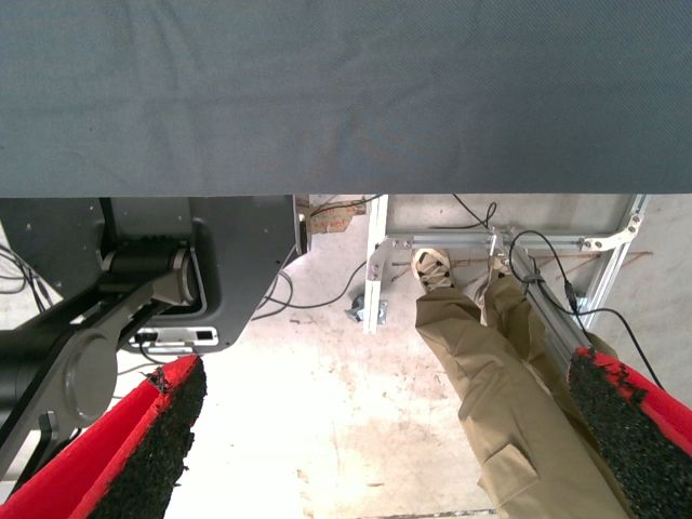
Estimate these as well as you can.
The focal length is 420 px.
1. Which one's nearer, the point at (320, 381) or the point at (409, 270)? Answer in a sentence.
The point at (409, 270) is closer.
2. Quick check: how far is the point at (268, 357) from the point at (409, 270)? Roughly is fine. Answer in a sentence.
They're about 65 cm apart.
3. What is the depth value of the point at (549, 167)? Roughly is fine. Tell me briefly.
Estimated at 25 cm.
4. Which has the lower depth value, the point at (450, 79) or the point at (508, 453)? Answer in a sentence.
Pretty sure it's the point at (450, 79).
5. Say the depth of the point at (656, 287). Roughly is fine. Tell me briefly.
151 cm, roughly.
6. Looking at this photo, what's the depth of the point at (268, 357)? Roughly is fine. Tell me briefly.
Roughly 160 cm from the viewpoint.
